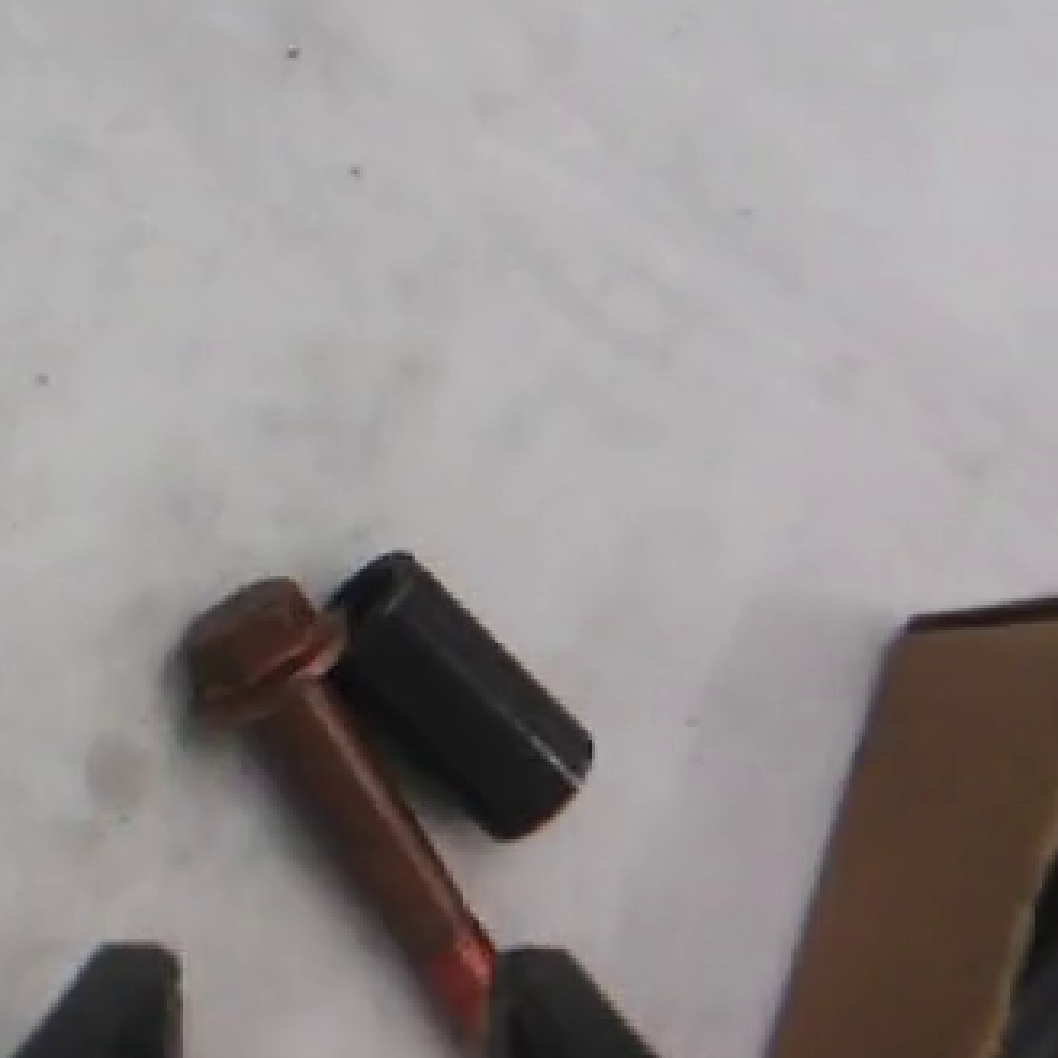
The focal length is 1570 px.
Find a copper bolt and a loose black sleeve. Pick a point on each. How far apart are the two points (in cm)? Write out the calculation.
Copper bolt: pixel (336, 773), depth ≈ 17.8 cm
Loose black sleeve: pixel (461, 693), depth ≈ 18.2 cm
Offset across the image ≈ 1.7 cm
Depth offset = 18.2 − 17.8 = 0.4 cm
Straight-line distance = √(offset across the image² + depth offset²) = √(1.7² + 0.4²) = 1.7 cm
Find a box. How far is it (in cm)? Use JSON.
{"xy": [937, 863], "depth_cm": 20.5}
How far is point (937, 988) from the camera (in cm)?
19.6
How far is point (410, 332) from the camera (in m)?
0.201
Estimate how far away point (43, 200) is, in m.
0.181
